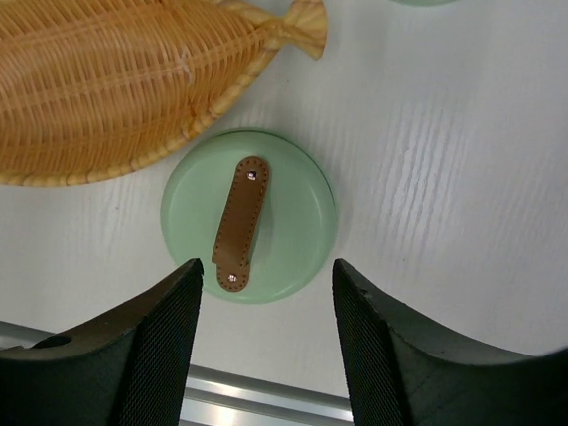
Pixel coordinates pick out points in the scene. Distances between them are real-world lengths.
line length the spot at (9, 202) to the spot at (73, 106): 8.7 cm
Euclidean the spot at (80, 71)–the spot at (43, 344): 20.5 cm
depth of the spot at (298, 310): 26.3 cm
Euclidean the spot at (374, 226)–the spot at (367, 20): 12.0 cm
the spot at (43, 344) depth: 7.1 cm
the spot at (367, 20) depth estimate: 21.5 cm
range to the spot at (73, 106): 23.4 cm
